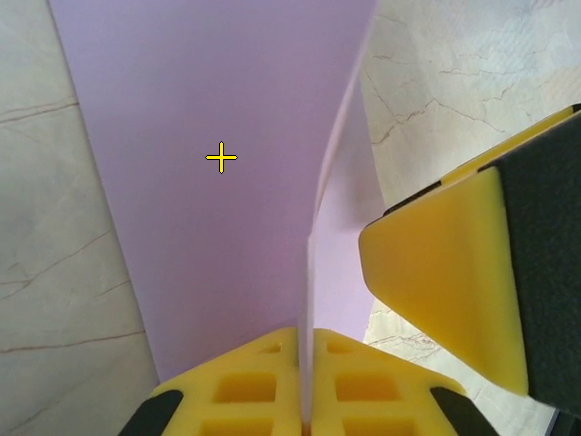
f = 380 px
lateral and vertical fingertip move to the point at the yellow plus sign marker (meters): 0.022 to the left and 0.040 up
